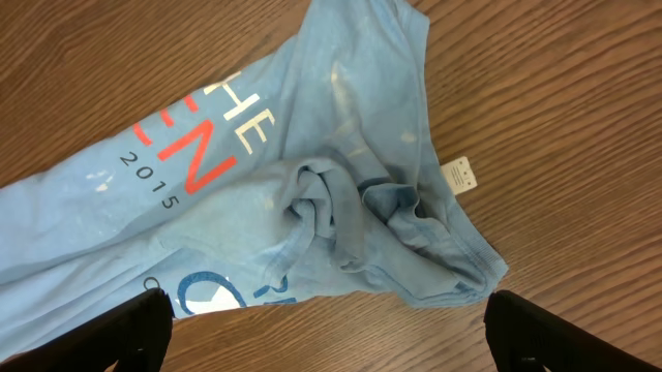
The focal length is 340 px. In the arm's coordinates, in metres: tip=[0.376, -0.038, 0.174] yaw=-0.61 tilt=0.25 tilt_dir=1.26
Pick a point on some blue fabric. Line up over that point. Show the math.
Blue fabric: at (265, 197)
Spot straight below the gripper: (345, 194)
Error right in the picture ≈ -0.057 m
Error up in the picture ≈ -0.003 m
Picture right, in the arm's axes = (cos(yaw), sin(yaw)) = (cos(-0.61), sin(-0.61)) = (0.820, -0.573)
Picture up, in the arm's axes = (-sin(yaw), cos(yaw)) = (0.573, 0.820)
Move = error right · picture right + error up · picture up = -0.057 · (0.820, -0.573) + (-0.003) · (0.573, 0.820) = (-0.048, 0.030) m
New position = tip + move = (0.376, -0.038) + (-0.048, 0.030) = (0.328, -0.008) m
Distance to move = √((-0.048)² + 0.030²) = 0.057 m
Lined up before the move (within 0.02 m)? 0.057 ≥ 0.02, so no
